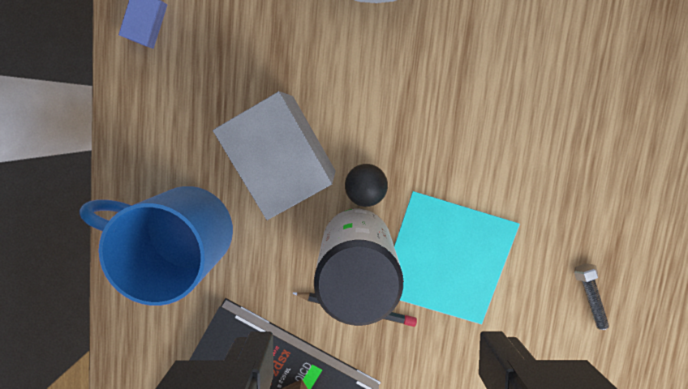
The bolt seen at [592, 293] sits 446 millimeters from the camera.
The photo places the can seen at [358, 269] at a depth of 333 millimeters.
The camera's distance to the block seen at [276, 154] comes out to 354 millimeters.
The tile seen at [452, 256] has a depth from the camera of 452 millimeters.
The surface at [509, 232] lies at roughly 447 millimeters from the camera.
